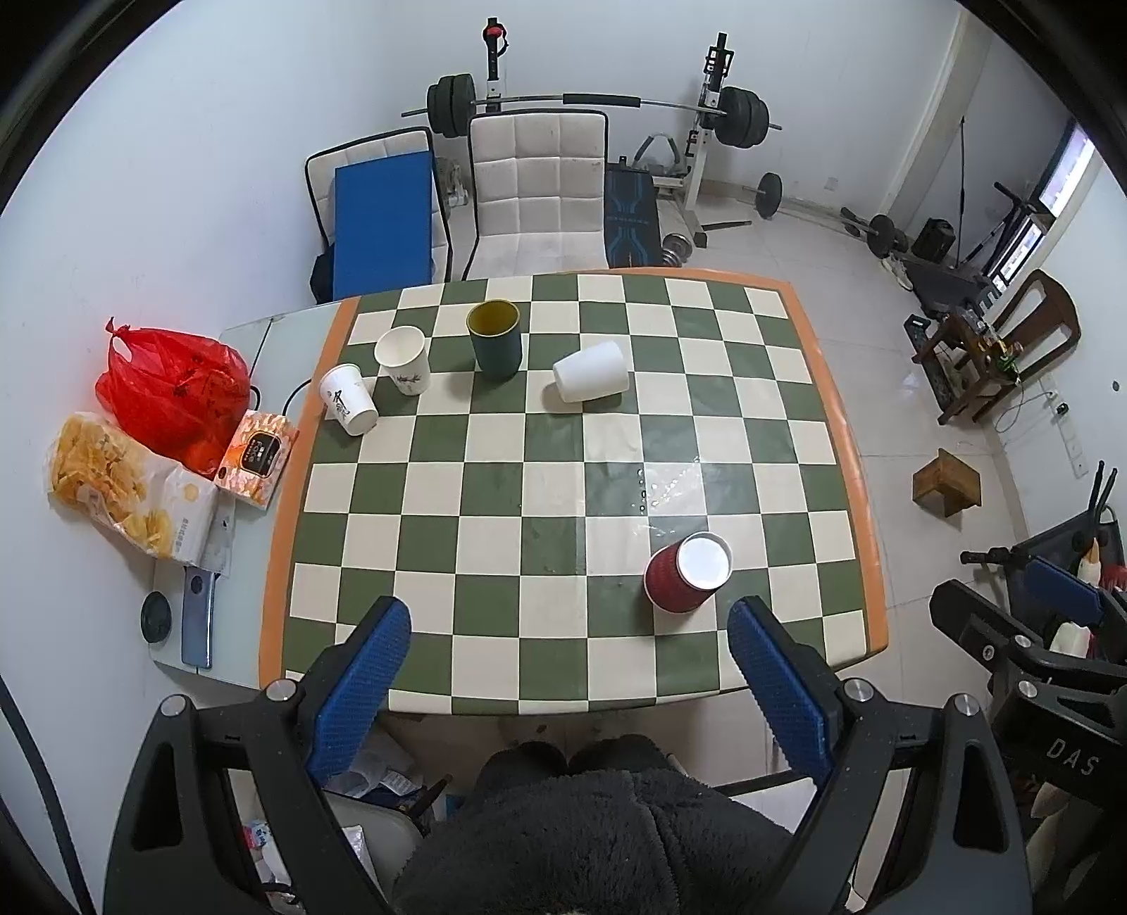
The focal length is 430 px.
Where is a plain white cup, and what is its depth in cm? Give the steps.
Location: (590, 371)
Edges: (553, 381), (627, 363)
Apparent span = √((627 − 553)² + (381 − 363)²) = 76 px
Actual span ≈ 10.2 cm
Depth = focal length × actual span ÷ apparent span = 430 × 10.2 ÷ 76 = 57.7 cm
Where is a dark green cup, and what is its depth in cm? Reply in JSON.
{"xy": [495, 340], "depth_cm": 53.8}
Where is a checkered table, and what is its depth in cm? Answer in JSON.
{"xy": [874, 564], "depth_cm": 51.7}
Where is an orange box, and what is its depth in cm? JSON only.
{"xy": [256, 458], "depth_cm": 51.0}
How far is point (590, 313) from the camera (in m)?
0.683
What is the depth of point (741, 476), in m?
0.572
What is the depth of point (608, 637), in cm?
48.5
